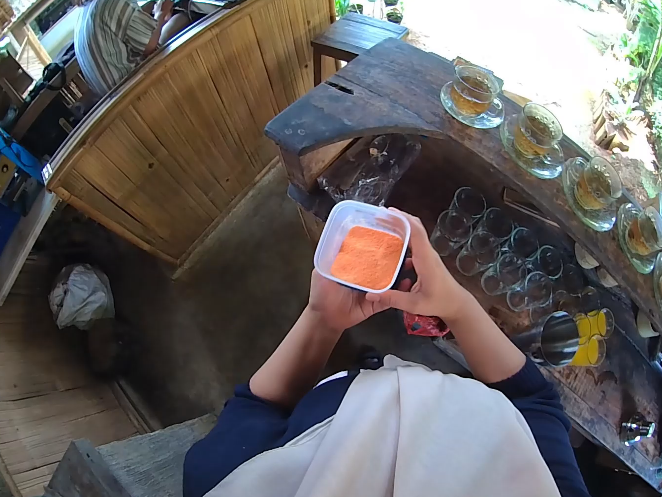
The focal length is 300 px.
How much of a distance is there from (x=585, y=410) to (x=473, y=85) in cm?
69.2

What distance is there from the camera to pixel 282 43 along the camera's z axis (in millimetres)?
1026

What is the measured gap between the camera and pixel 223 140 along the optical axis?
1132 mm

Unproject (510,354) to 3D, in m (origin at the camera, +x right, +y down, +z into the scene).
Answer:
(0.224, 0.134, 0.312)

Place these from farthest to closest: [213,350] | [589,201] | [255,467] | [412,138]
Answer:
[213,350]
[412,138]
[589,201]
[255,467]

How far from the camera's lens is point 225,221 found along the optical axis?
4.829 feet

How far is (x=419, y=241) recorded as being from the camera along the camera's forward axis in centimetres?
31.8

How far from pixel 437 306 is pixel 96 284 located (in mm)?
1702

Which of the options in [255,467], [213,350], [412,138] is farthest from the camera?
[213,350]

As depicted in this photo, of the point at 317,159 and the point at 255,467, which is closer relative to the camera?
the point at 255,467

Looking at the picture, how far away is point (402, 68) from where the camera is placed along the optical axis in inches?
20.21

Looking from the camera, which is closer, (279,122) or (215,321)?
(279,122)

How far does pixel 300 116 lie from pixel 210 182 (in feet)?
2.894

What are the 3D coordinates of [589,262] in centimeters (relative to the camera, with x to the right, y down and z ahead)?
(56.3, 3.5, 47.9)

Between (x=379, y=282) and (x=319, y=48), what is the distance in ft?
3.450

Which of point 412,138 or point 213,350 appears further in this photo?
point 213,350

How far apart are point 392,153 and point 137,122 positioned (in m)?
0.791

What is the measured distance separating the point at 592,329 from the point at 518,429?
1.226 ft

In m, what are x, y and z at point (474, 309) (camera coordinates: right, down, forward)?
(0.172, 0.075, 0.330)

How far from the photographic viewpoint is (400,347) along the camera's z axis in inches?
50.01

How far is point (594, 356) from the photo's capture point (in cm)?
37.3

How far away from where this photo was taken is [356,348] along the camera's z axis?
51.38 inches

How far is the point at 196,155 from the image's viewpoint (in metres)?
1.063
